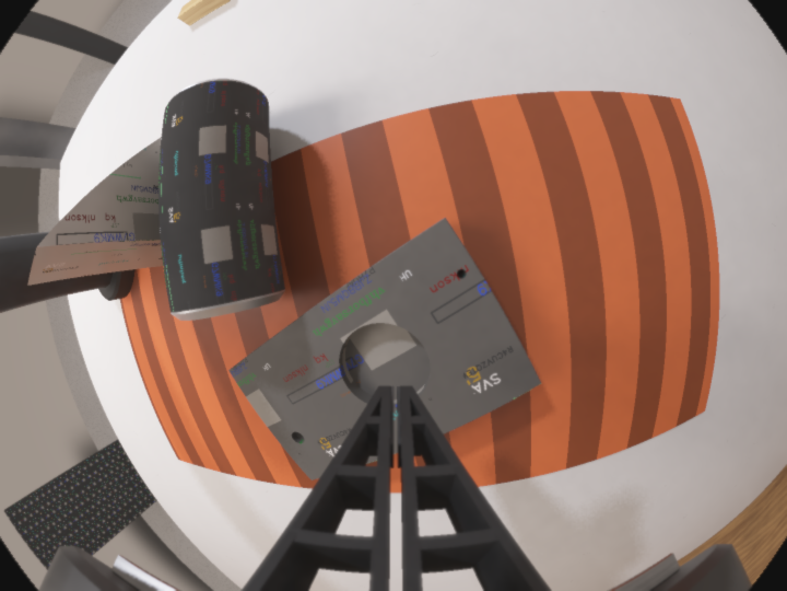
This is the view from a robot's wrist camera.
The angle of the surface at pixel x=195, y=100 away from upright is 66°.
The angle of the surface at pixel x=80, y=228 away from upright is 0°.
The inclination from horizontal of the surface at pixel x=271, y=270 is 88°.
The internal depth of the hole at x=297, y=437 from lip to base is 0.5 cm.
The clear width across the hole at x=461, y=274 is 0.4 cm.
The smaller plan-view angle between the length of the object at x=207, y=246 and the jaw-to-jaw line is 82°.
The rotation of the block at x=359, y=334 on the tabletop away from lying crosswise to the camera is 34°.
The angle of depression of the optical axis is 76°.
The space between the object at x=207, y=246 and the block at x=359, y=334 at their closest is 1.4 cm.
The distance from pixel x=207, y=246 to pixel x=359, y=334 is 8.4 cm.
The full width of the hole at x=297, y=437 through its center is 0.9 cm.
